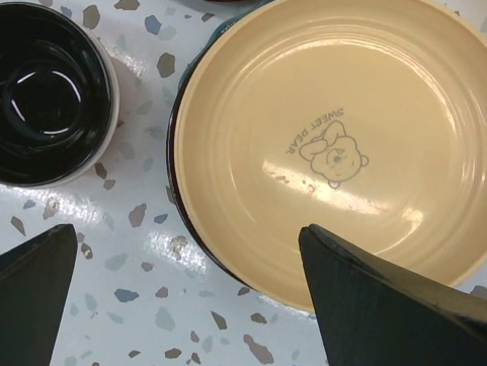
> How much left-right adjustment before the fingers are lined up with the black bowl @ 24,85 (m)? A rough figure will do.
0.12 to the left
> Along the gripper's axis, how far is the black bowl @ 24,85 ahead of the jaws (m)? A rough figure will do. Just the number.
0.16
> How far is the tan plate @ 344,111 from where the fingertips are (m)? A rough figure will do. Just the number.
0.16
